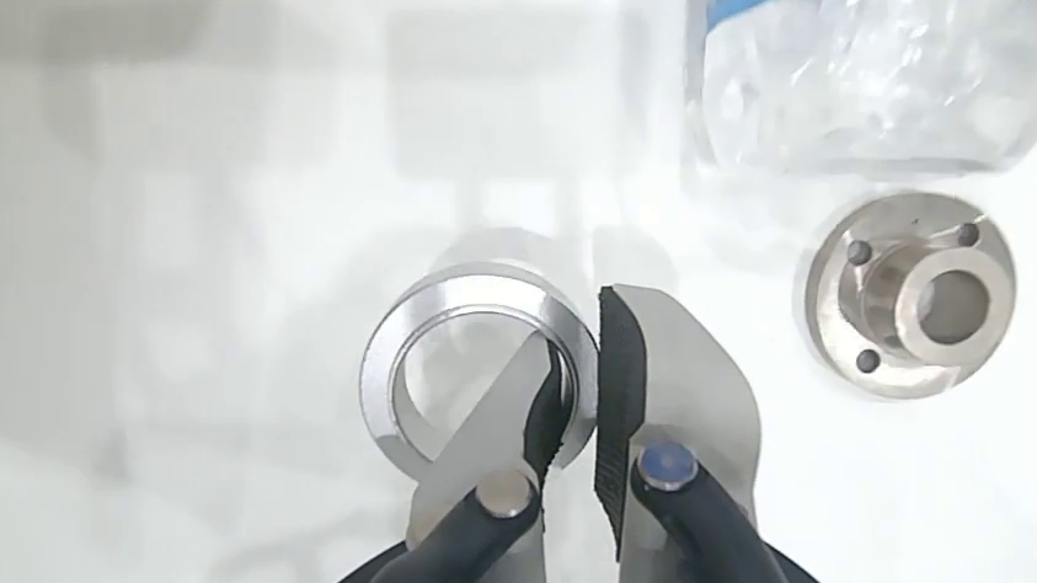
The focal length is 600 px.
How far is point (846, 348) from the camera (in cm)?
16.4
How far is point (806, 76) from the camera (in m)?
0.118
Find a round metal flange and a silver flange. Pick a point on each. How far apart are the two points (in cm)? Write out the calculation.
Round metal flange: at (486, 287), depth ≈ 11.9 cm
Silver flange: at (912, 282), depth ≈ 14.6 cm
Offset in the image plane ≈ 10.0 cm
Depth offset = 14.6 - 11.9 = 2.7 cm
Total distance = sqrt(offset in the image plane^2 + depth offset^2) = sqrt(10.0^2 + 2.7^2) = 10.4 cm
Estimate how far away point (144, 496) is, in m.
0.177
